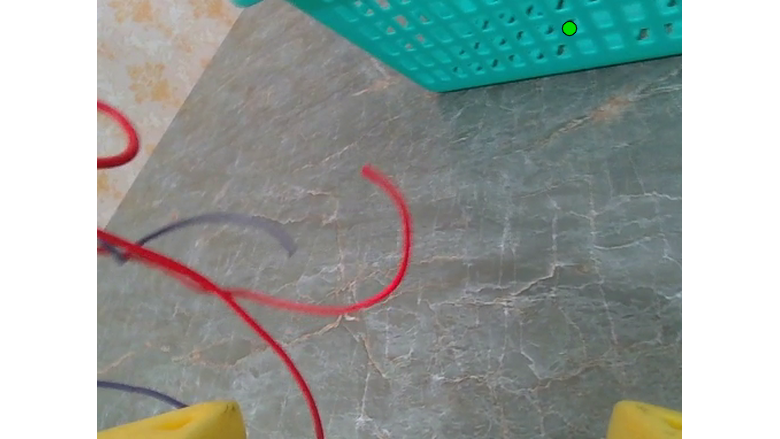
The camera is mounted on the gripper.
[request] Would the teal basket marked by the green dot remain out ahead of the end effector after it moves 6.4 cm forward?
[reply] Yes
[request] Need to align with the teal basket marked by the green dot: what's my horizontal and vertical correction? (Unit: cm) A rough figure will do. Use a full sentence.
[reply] The alignment correction needed for the teal basket marked by the green dot in the gripper's frame is 5 cm to the right and 8 cm up.
